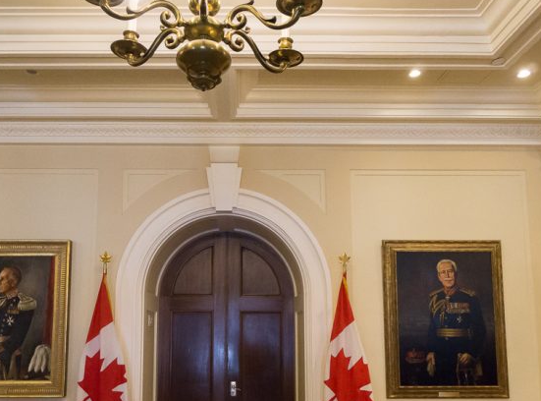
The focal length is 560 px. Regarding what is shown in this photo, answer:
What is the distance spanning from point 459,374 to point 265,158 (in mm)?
2882

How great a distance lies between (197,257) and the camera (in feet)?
22.6

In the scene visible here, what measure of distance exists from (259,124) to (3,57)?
8.18ft

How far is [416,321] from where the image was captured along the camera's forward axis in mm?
5674

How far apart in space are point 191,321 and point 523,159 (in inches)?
162

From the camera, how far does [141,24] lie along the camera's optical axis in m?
4.73

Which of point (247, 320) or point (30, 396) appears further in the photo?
point (247, 320)

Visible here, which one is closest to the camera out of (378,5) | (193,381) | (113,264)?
(378,5)

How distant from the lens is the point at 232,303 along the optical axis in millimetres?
6797

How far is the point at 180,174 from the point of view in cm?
581

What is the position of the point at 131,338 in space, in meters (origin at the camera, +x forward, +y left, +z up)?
(5.39, 1.38, -1.36)

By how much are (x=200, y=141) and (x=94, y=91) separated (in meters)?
1.16

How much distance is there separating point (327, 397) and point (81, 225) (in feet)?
9.69

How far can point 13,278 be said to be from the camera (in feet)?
17.6

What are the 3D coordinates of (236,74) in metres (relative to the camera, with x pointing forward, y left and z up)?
(4.89, 0.31, 1.08)

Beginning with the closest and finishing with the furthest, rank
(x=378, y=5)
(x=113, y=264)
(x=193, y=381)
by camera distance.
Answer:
(x=378, y=5)
(x=113, y=264)
(x=193, y=381)

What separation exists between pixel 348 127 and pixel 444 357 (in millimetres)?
2488

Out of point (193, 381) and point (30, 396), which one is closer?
point (30, 396)

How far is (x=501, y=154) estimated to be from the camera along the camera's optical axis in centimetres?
612

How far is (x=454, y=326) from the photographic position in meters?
5.70

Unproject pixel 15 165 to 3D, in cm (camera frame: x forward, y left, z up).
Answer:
(565, 264, 36)

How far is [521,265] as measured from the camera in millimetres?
5921
